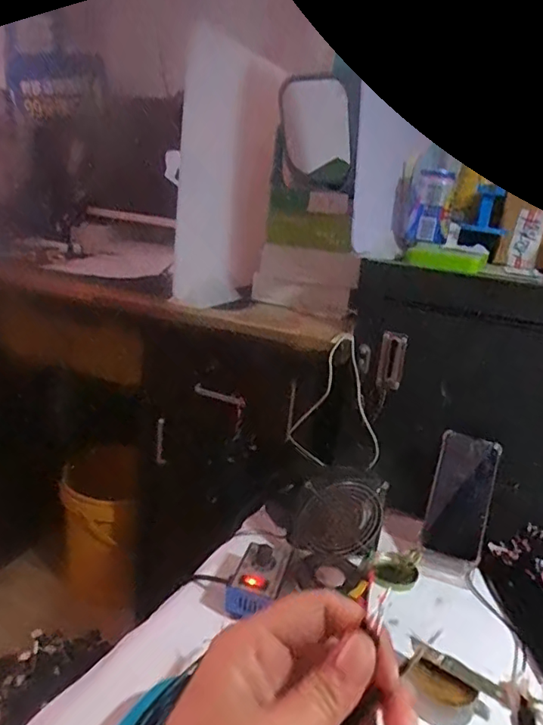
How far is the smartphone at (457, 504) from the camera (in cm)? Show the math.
Edges: (473, 437), (447, 557)
Actual size across the view ≈ 16.8 cm
Size in pixels = sqrt((473 - 447)^2 + (557 - 437)^2) = 123 px
Focal length ≈ 540 px
Distance = focal length * actual size / size in pixels = 540 * 16.8 / 123 = 73.8 cm
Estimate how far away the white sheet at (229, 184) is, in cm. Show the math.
Edges: (237, 42), (205, 308)
Actual size across the view ≈ 44.4 cm
Size in pixels = sqrt((237 - 205)^2 + (308 - 42)^2) = 268 px
Distance = focal length * actual size / size in pixels = 540 * 44.4 / 268 = 89.5 cm
